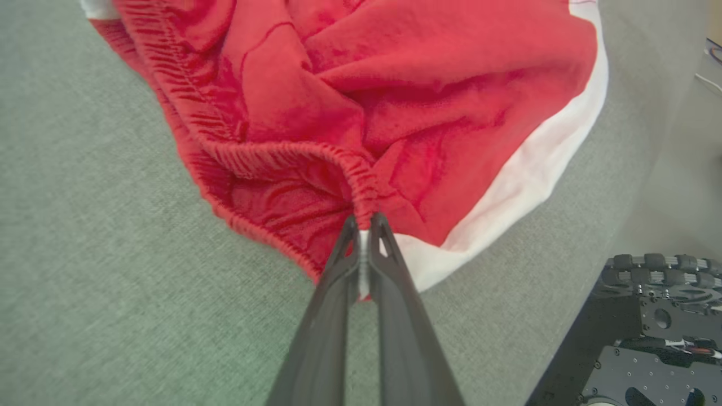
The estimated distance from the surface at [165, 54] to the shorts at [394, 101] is 10.9 centimetres.
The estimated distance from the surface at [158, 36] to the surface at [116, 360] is 14.0 centimetres.
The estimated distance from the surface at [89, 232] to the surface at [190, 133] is 5.9 centimetres.
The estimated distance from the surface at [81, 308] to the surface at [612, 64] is 36.1 centimetres.
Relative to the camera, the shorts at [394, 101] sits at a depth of 12.7 centimetres.
